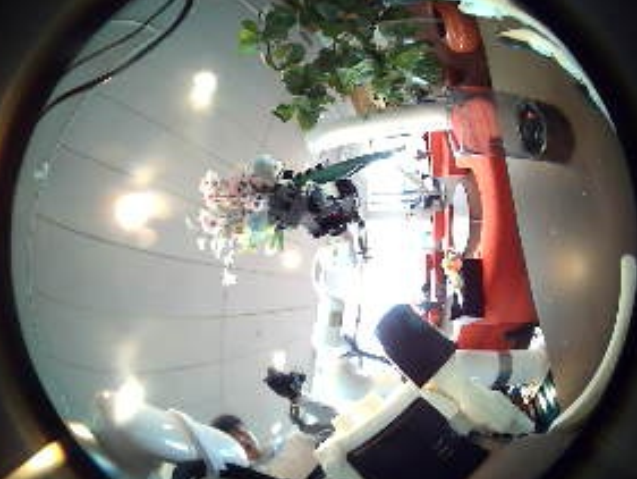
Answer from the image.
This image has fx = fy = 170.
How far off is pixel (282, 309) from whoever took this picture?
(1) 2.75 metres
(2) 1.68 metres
(1) 2.75 metres
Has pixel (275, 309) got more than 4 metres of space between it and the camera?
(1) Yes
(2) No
(2) No
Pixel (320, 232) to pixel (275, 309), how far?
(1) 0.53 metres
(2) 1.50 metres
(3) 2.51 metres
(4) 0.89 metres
(3) 2.51 metres
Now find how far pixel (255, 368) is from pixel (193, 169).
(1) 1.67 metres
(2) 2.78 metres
(2) 2.78 metres
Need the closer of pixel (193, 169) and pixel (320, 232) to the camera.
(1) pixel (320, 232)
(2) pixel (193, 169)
(1) pixel (320, 232)
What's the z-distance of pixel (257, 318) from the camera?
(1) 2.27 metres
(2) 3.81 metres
(1) 2.27 metres
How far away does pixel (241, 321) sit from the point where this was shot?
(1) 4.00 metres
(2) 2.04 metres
(2) 2.04 metres
